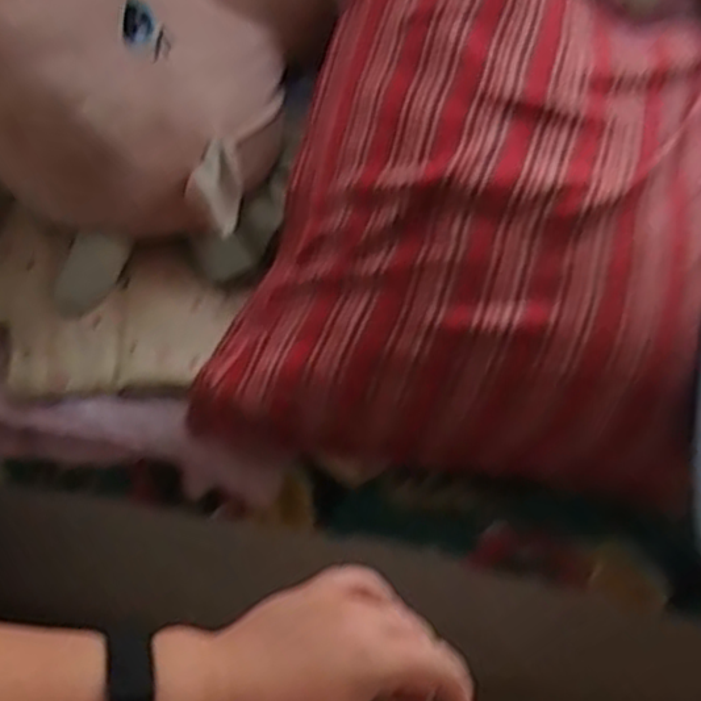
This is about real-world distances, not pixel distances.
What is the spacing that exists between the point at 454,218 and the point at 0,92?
1.158ft

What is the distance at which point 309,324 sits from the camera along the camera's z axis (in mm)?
656

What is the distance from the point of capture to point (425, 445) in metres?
0.694

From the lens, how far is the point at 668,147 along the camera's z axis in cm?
67.7

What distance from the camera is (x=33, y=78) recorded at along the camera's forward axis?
61.8cm

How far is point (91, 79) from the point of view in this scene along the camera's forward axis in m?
0.636

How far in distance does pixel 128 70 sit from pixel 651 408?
0.465m

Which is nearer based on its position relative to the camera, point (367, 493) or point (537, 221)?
point (537, 221)

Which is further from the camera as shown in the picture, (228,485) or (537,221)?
(228,485)

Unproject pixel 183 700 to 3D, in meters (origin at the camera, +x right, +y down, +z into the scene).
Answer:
(-0.078, 0.162, 0.397)

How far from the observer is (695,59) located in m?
0.741

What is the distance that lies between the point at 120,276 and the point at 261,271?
0.394ft

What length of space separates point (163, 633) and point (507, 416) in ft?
1.066

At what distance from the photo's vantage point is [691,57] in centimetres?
74.2

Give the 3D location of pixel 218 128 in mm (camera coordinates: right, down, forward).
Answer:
(-109, -184, 707)

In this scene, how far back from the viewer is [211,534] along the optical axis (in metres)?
0.755

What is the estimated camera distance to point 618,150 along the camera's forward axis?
0.651 metres

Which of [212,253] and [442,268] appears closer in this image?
[442,268]

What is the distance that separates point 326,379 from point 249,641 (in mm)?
243

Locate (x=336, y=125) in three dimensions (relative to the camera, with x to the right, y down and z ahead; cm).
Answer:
(-1.3, -17.8, 69.1)

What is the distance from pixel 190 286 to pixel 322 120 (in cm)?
17.4
